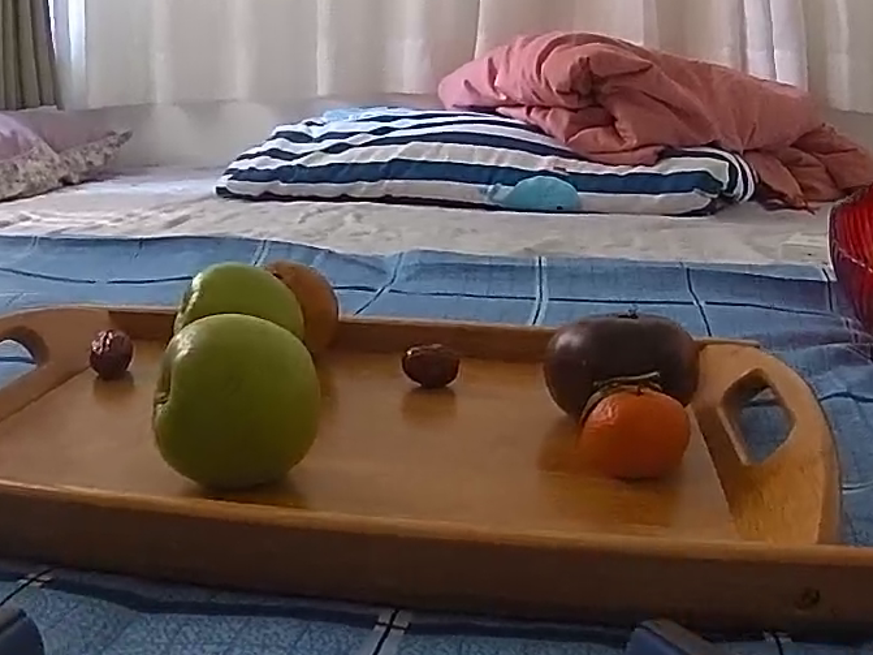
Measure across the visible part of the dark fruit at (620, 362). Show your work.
Actual span ≈ 6.3 cm
Endpoints: (544, 374), (696, 352)
Span in pixels = √((696 − 544)² + (374 − 352)²) = 154 px
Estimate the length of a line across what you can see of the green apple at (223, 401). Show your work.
Actual span ≈ 5.5 cm
Endpoints: (156, 390), (319, 417)
Span in pixels = √((319 − 156)² + (417 − 390)²) = 165 px
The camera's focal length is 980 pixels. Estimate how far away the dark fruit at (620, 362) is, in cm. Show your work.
Depth = focal length × actual span ÷ span in pixels = 980 × 6.3 ÷ 154 = 40.1 cm
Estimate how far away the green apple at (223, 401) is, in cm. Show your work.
Depth = focal length × actual span ÷ span in pixels = 980 × 5.5 ÷ 165 = 32.7 cm
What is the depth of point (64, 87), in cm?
190.2
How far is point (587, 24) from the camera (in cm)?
166.3
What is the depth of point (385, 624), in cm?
26.5
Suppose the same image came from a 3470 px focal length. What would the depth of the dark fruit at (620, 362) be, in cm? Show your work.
Depth = focal length × actual span ÷ span in pixels = 3470 × 6.3 ÷ 154 = 142.0 cm
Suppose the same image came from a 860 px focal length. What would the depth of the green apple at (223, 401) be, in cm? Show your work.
Depth = focal length × actual span ÷ span in pixels = 860 × 5.5 ÷ 165 = 28.7 cm
